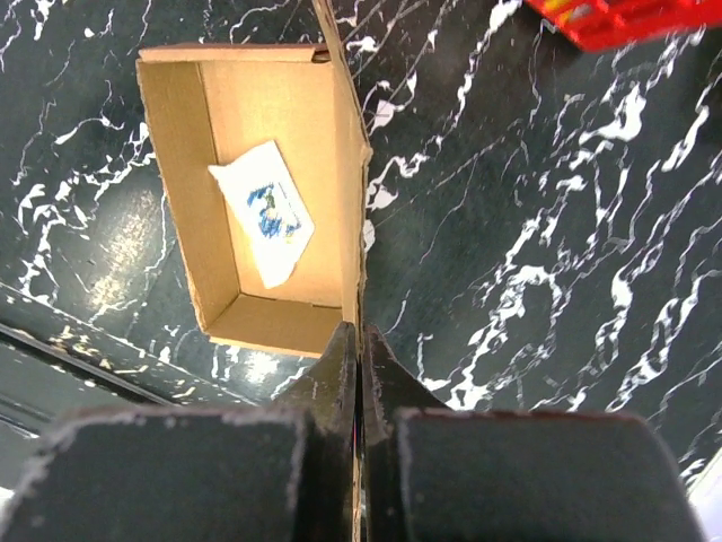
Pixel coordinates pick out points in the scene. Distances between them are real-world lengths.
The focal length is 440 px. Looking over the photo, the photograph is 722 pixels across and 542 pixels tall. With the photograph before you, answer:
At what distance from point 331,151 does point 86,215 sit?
7.80 inches

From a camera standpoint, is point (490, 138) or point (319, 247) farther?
point (490, 138)

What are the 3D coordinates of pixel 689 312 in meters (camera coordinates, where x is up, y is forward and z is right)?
(-0.031, 0.376, 0.279)

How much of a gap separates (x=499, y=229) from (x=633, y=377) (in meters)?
0.18

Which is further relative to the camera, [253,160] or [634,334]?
[634,334]

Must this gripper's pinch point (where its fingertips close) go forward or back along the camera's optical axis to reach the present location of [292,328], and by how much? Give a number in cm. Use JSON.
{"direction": "forward", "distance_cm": 16.1}

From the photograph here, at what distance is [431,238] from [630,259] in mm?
168

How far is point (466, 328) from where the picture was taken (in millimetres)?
366

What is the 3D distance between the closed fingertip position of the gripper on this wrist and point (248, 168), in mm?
173

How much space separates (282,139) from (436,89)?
126 millimetres

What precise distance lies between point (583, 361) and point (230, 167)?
32.5 centimetres

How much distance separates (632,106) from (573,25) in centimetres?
8.7

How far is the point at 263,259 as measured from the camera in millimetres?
313

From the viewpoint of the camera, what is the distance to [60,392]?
34.7cm

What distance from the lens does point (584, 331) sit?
37.4 cm

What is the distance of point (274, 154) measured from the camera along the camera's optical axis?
276 mm

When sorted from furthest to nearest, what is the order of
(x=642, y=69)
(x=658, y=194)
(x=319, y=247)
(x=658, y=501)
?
(x=658, y=194)
(x=642, y=69)
(x=319, y=247)
(x=658, y=501)

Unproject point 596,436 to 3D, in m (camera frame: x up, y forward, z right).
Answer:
(-0.012, 0.033, 0.017)

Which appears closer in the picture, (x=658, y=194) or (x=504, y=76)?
(x=504, y=76)

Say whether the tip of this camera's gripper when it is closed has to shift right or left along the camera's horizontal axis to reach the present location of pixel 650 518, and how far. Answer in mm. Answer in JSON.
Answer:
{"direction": "right", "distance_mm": 21}

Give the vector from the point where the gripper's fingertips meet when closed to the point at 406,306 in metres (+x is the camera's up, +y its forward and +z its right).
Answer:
(-0.005, 0.210, 0.035)

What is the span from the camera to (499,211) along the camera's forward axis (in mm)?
346

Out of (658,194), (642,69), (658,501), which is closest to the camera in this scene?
(658,501)

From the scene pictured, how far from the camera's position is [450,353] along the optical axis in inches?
14.58

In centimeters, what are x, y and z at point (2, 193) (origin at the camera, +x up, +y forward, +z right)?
(6.0, 31.9, -26.5)

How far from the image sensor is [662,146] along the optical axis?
0.34 metres

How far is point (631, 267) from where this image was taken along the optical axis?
36.4 cm
